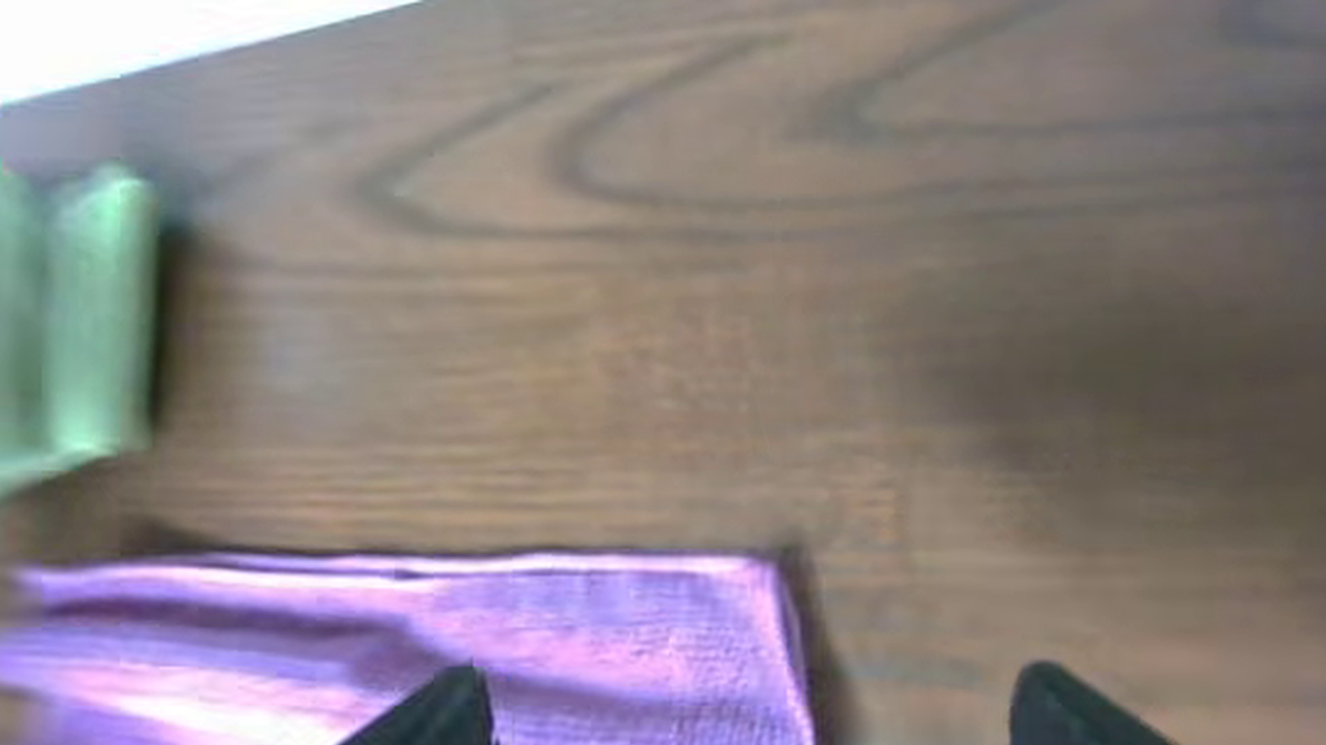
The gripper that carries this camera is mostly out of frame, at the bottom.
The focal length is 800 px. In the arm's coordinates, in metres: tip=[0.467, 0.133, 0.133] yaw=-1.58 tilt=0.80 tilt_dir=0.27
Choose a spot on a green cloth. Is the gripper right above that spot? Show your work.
Green cloth: at (57, 265)
Spot straight below the gripper: (875, 719)
Error right in the image ≈ -0.318 m
Error up in the image ≈ 0.170 m
Image right, in the arm's axes = (cos(yaw), sin(yaw)) = (cos(-1.58), sin(-1.58)) = (-0.009, -1.000)
Image up, in the arm's axes = (-sin(yaw), cos(yaw)) = (1.000, -0.009)
Move = error right × image right + error up × image up = -0.318 × (-0.009, -1.000) + 0.170 × (1.000, -0.009) = (0.173, 0.316) m
Target = tip + move = (0.467, 0.133) + (0.173, 0.316) = (0.640, 0.449) m
Length of the move = √(0.173² + 0.316²) = 0.360 m
Lined up (within 0.02 m)? 0.360 ≥ 0.02, so no
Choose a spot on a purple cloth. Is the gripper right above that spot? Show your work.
Purple cloth: at (212, 662)
Spot straight below the gripper: (875, 719)
Error right in the image ≈ -0.220 m
Error up in the image ≈ 0.015 m
Image right, in the arm's axes = (cos(yaw), sin(yaw)) = (cos(-1.58), sin(-1.58)) = (-0.009, -1.000)
Image up, in the arm's axes = (-sin(yaw), cos(yaw)) = (1.000, -0.009)
Move = error right × image right + error up × image up = -0.220 × (-0.009, -1.000) + 0.015 × (1.000, -0.009) = (0.017, 0.220) m
Target = tip + move = (0.467, 0.133) + (0.017, 0.220) = (0.484, 0.353) m
Length of the move = √(0.017² + 0.220²) = 0.221 m
Lined up (within 0.02 m)? 0.221 ≥ 0.02, so no
